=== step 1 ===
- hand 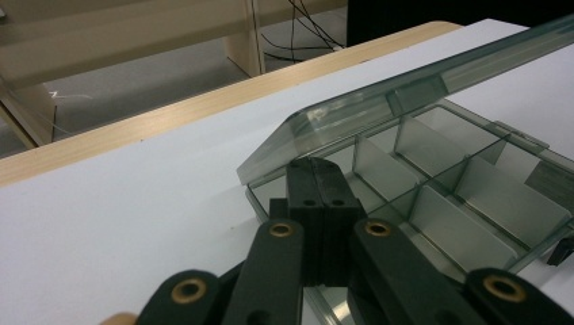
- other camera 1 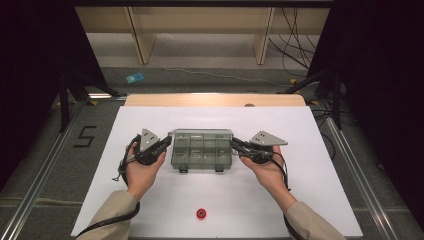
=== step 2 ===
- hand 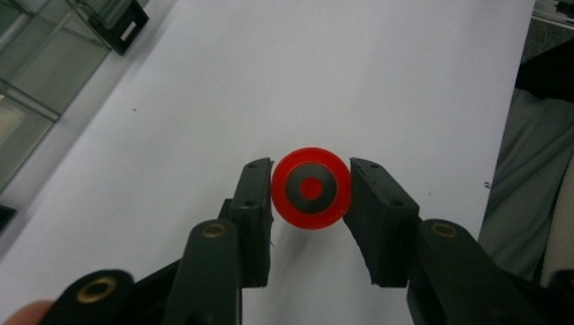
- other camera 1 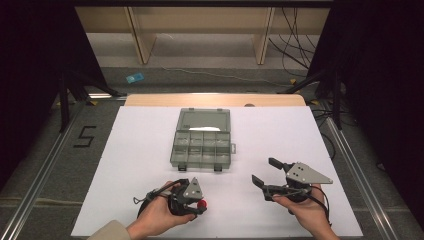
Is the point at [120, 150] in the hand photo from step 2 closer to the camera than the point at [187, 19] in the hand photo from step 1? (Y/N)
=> Y
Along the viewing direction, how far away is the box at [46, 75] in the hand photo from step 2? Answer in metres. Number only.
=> 0.133
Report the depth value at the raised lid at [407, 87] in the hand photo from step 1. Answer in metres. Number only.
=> 0.089
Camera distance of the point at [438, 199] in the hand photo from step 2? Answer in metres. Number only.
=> 0.139
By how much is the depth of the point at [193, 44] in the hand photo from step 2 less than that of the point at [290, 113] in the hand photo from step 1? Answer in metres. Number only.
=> 0.176
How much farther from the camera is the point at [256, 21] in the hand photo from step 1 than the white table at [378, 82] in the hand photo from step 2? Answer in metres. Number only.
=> 1.441
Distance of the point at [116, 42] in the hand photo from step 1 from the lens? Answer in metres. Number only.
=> 1.337
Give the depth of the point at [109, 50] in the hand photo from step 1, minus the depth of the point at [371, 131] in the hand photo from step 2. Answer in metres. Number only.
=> 1.191
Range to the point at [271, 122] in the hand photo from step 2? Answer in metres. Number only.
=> 0.151
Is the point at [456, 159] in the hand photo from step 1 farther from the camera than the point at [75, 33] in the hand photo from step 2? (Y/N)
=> Y
